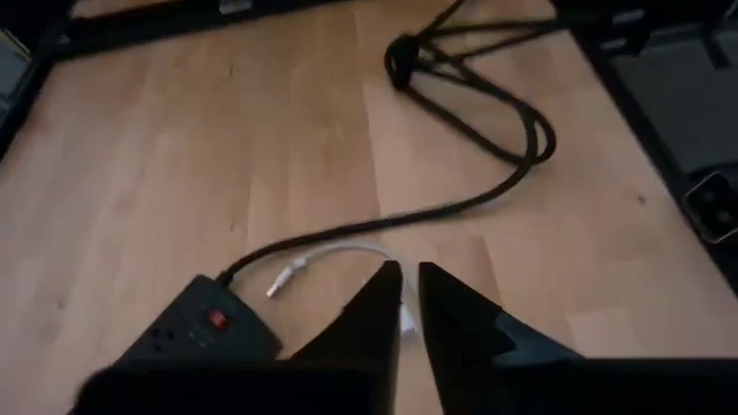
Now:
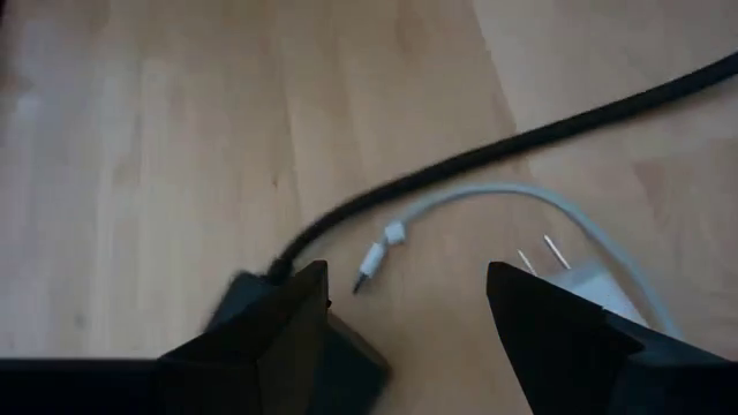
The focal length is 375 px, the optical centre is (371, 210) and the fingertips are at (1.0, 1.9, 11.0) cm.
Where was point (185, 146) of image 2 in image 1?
[173, 193]
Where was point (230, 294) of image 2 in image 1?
[189, 288]
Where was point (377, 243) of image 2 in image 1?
[288, 268]
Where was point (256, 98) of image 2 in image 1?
[230, 170]
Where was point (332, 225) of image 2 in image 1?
[263, 255]
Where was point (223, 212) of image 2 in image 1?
[192, 239]
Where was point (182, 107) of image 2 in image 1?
[177, 166]
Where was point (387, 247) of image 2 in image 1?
[293, 271]
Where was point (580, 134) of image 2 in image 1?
[412, 223]
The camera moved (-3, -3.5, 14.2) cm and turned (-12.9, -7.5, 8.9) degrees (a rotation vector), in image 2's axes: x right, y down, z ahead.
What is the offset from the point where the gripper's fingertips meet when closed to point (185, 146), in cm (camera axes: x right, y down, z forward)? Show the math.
Same point in image 1: (173, 193)
Lens distortion: small
With the camera's turn undone = (173, 193) rotated by (12.9, 7.5, -8.9) degrees = (221, 137)
Disparity in x = 221 − 185 = 36 px
Pixels from centre = 221 − 371 = -150 px
Depth = (focal length × move right − pixels from centre × move ahead) / disparity = (375 × (-3) − (-150) × 14.2) / 36 = (-1125 − (-2130)) / 36 = 1005 / 36 = 27.9 cm
Right of the camera ≈ -14.0 cm
Down from the camera ≈ -4.8 cm
Offset = (right, down, depth) − fingertips = (-14.0, -4.8, 27.9) − (1.0, 1.9, 11.0) = (-15.0, -6.7, 16.9) cm
Between the fingers? no
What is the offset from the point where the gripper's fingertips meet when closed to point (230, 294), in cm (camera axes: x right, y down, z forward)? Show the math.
Same point in image 1: (189, 288)
Lens distortion: small
With the camera's turn undone = (189, 288) rotated by (12.9, 7.5, -8.9) degrees = (257, 222)
Disparity in y = 222 − 294 = -72 px
Pixels from centre = 222 − 210 = 12 px
Depth = (focal length × move down − pixels from centre × move ahead) / disparity = (375 × (-3.5) − 12 × 14.2) / (-72) = (-1312.5 − 170.4) / (-72) = -1482.9 / (-72) = 20.6 cm
Right of the camera = (x − centre x) × depth / focal length = (230 − 371) × 20.6 / 375 = -7.7 cm
Down from the camera = (y − centre y) × depth / focal length = (294 − 210) × 20.6 / 375 = 4.6 cm
Offset = (right, down, depth) − fingertips = (-7.7, 4.6, 20.6) − (1.0, 1.9, 11.0) = (-8.7, 2.7, 9.6) cm
Between the fingers? no
